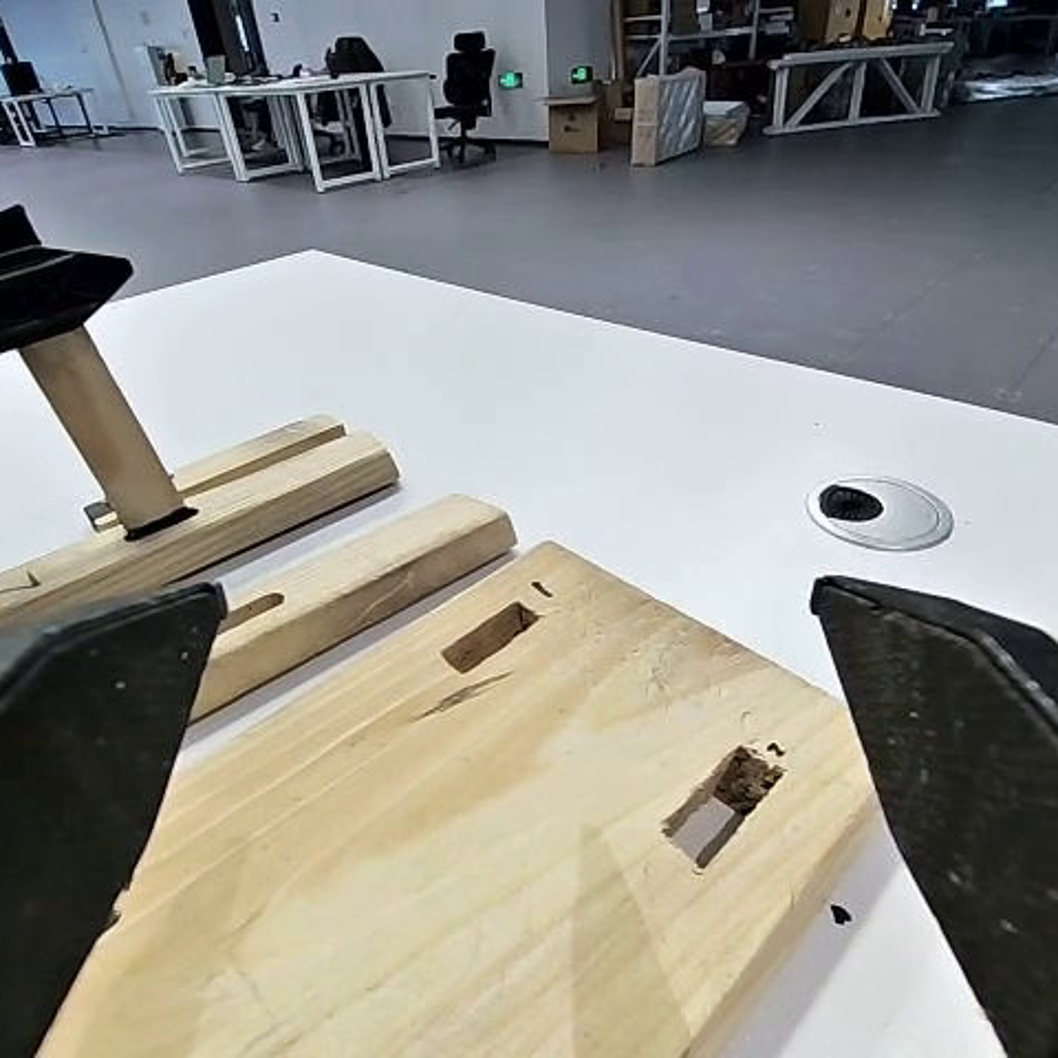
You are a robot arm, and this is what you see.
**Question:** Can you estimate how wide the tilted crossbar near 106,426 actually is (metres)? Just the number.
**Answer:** 0.025

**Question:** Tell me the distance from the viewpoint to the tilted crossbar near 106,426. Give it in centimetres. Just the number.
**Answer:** 27.0

